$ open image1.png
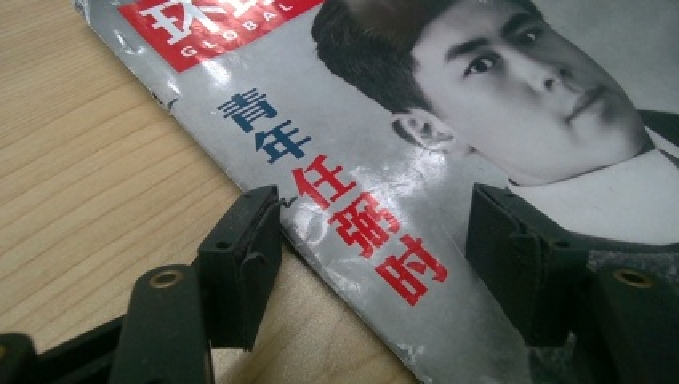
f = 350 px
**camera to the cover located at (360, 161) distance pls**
4.2 inches or so.

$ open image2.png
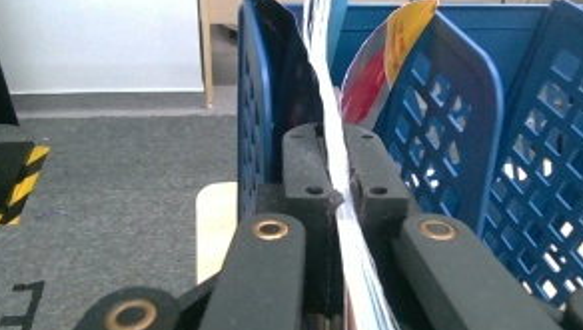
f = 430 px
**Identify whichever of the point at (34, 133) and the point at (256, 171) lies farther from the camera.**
The point at (34, 133) sits farther back.

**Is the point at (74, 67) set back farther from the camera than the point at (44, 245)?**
yes

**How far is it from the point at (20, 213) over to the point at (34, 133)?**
They're about 15.0 inches apart.

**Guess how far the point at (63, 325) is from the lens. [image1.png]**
3.8 inches, roughly.

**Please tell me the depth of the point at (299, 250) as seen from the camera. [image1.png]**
That's 4.2 inches.

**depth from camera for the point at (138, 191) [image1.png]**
4.6 inches or so.

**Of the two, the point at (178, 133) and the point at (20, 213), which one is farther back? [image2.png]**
The point at (178, 133) is the more distant one.

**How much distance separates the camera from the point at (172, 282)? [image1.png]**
It's 2.5 inches away.

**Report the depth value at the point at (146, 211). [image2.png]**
Close to 49.7 inches.

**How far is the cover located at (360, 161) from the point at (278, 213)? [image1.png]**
Approximately 1.3 inches.

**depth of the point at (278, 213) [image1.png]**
Roughly 3.5 inches from the viewpoint.

